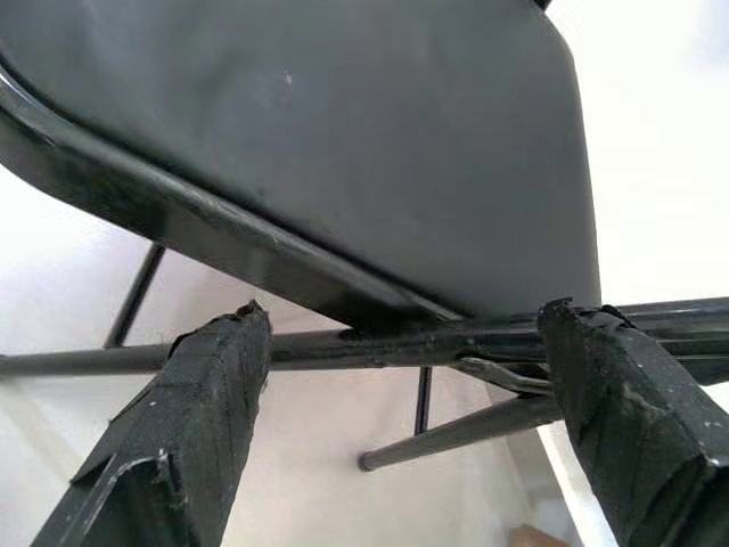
The range from the camera to the point at column 318, row 288 is 207 millimetres.
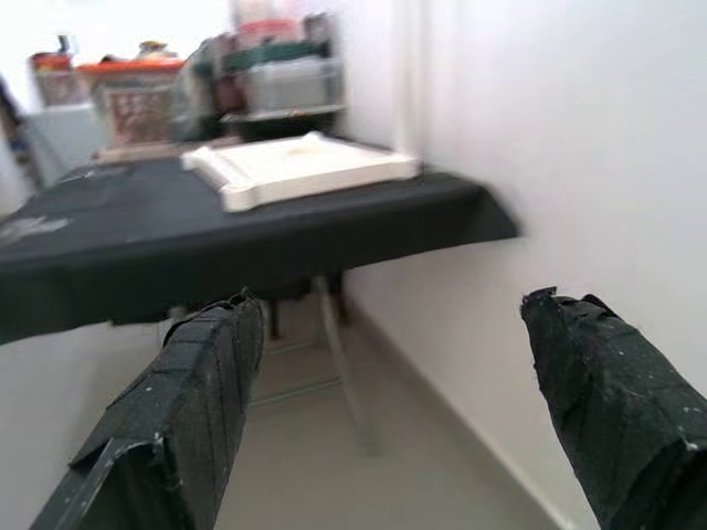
The range from the camera to the point at column 578, row 372 is 80 millimetres.
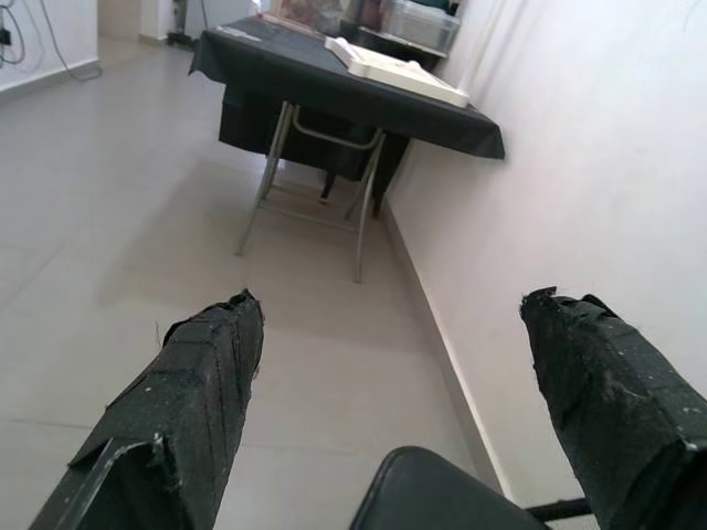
The range from the camera to the point at column 468, row 423 is 1186 millimetres.
